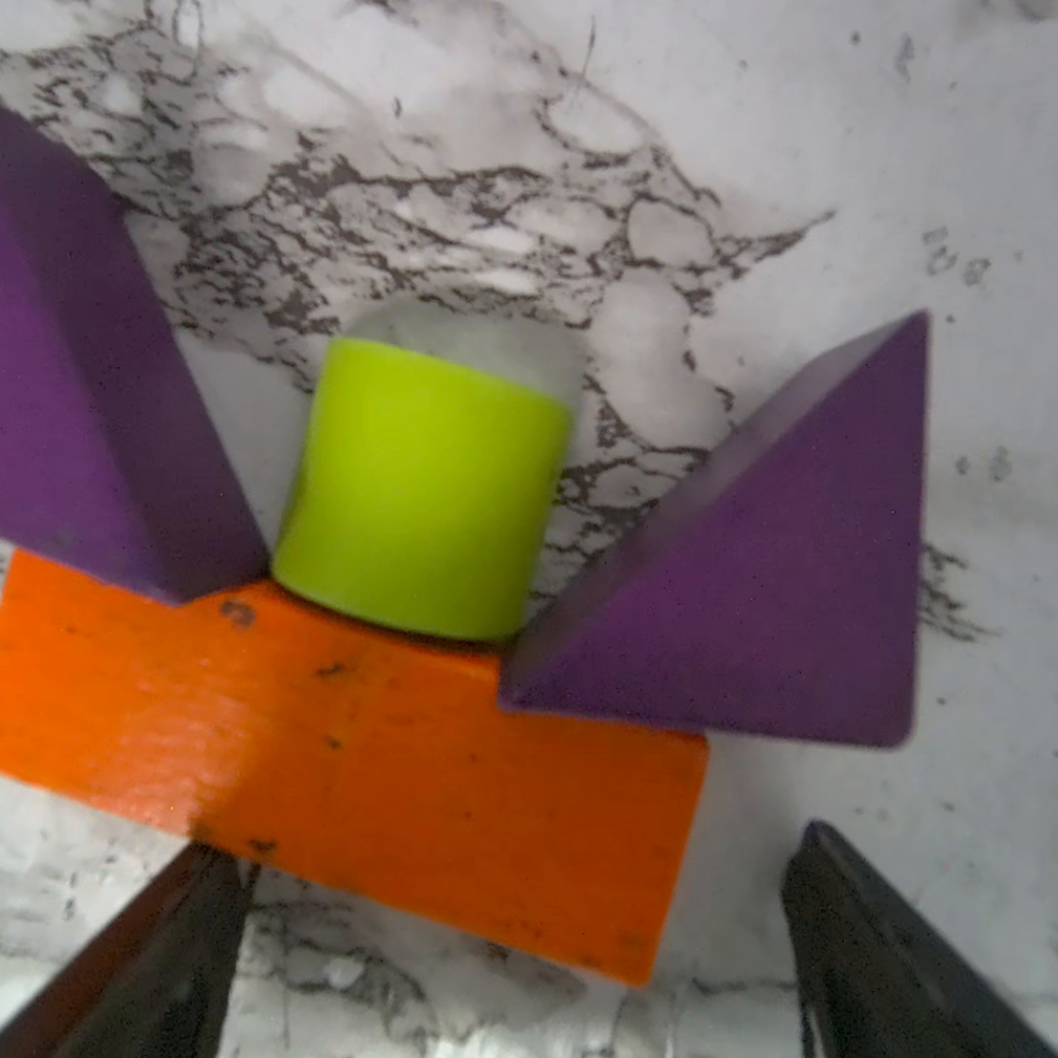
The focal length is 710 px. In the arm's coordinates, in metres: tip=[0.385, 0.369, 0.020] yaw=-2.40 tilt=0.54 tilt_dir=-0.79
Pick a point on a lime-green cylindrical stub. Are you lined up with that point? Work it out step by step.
Lime-green cylindrical stub: at (425, 494)
Going straight down, the gripper lands at: (528, 883)
Gap right in the picture ≈ -0.012 m
Gap up in the picture ≈ 0.048 m
Picture right, in the arm's axes = (cos(yaw), sin(yaw)) = (cos(-2.40), sin(-2.40)) = (-0.737, -0.675)
Picture up, in the arm's axes = (-sin(yaw), cos(yaw)) = (0.675, -0.737)
Move = gap right × picture right + gap up × picture up = -0.012 × (-0.737, -0.675) + 0.048 × (0.675, -0.737) = (0.041, -0.027) m
Target = tip + move = (0.385, 0.369) + (0.041, -0.027) = (0.426, 0.342) m
Distance to move = √(0.041² + (-0.027)²) = 0.049 m
Lined up (within 0.02 m)? 0.049 ≥ 0.02, so no
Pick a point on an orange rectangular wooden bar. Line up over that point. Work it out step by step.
Orange rectangular wooden bar: at (330, 768)
Going straight down, the gripper lands at: (528, 883)
Gap right in the picture ≈ -0.024 m
Gap up in the picture ≈ 0.017 m
Picture right, in the arm's axes = (cos(yaw), sin(yaw)) = (cos(-2.40), sin(-2.40)) = (-0.737, -0.675)
Picture up, in the arm's axes = (-sin(yaw), cos(yaw)) = (0.675, -0.737)
Move = gap right × picture right + gap up × picture up = -0.024 × (-0.737, -0.675) + 0.017 × (0.675, -0.737) = (0.029, 0.004) m
Target = tip + move = (0.385, 0.369) + (0.029, 0.004) = (0.414, 0.373) m
Distance to move = √(0.029² + 0.004²) = 0.029 m
Lined up already (within 0.02 m)? 0.029 ≥ 0.02, so no
